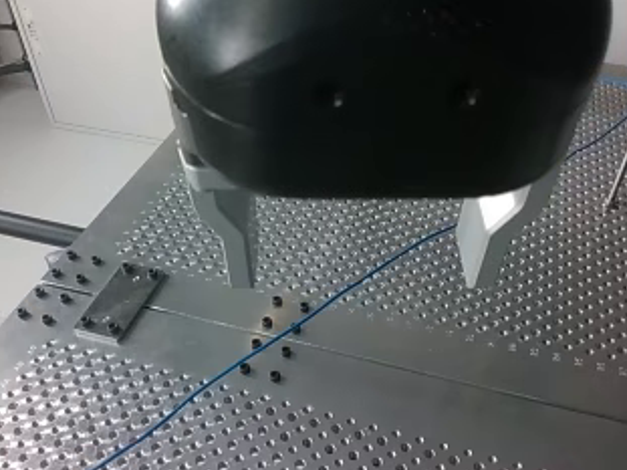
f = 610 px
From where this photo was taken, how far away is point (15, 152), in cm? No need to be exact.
201 cm
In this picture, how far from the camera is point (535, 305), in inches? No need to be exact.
25 in
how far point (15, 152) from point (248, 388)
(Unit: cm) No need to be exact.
177 cm
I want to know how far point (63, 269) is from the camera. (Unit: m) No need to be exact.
0.67 m
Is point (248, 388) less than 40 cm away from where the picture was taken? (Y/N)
N
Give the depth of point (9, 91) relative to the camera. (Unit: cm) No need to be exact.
230 cm
